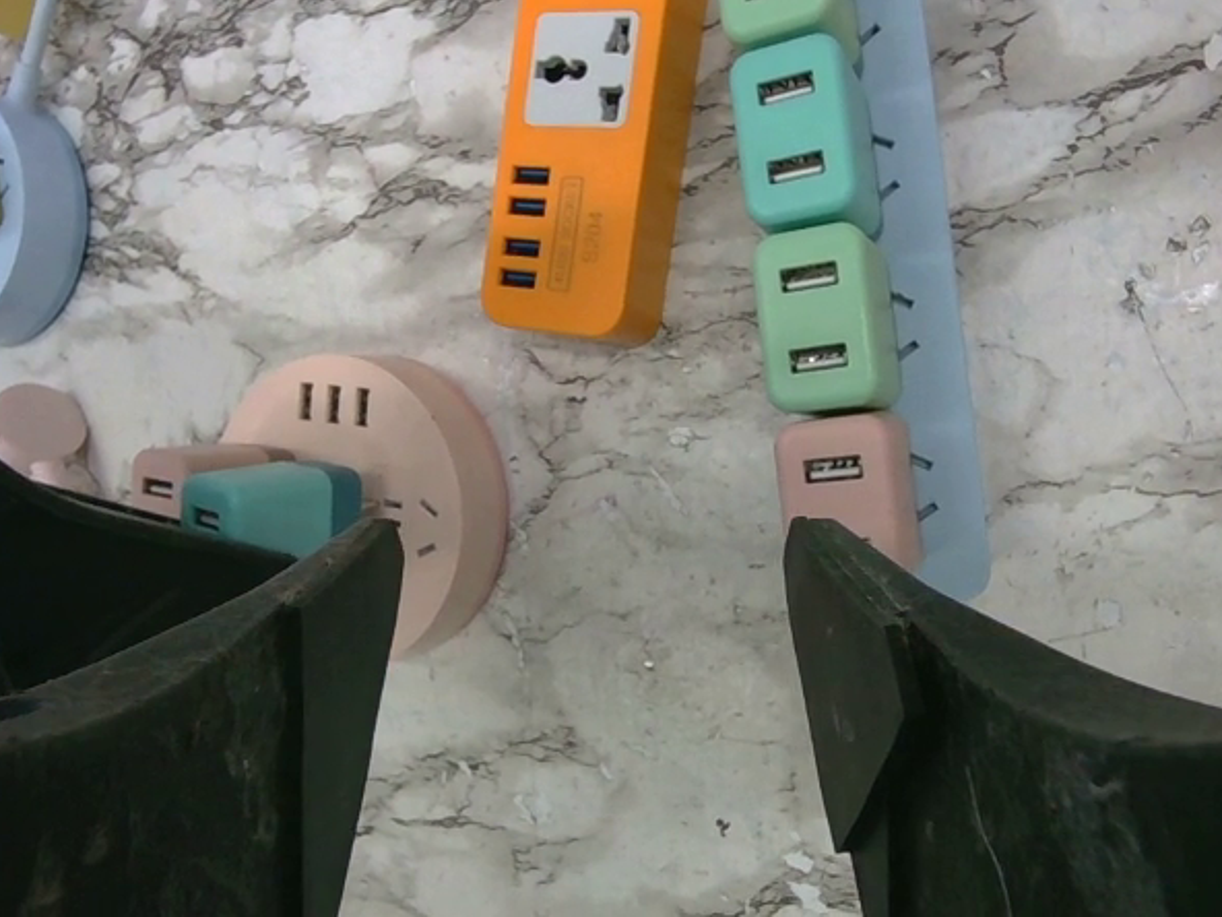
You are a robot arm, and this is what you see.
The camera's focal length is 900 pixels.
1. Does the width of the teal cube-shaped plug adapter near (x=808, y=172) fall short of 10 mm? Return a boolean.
False
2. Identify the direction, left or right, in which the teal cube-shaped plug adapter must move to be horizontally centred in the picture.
left
